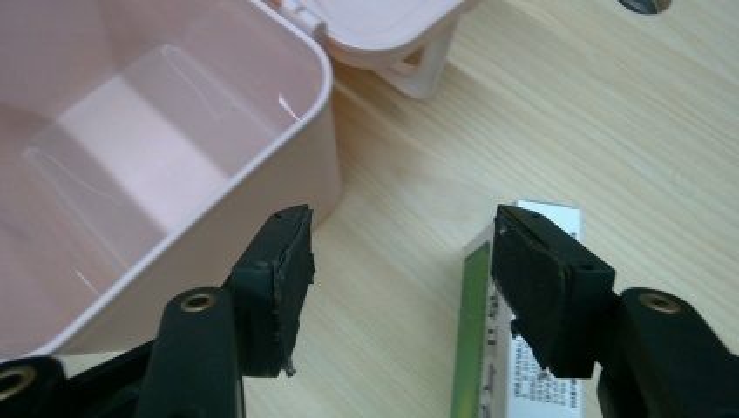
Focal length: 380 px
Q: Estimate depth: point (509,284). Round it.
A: 0.09 m
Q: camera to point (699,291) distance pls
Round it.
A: 0.25 m
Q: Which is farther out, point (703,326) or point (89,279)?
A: Point (89,279)
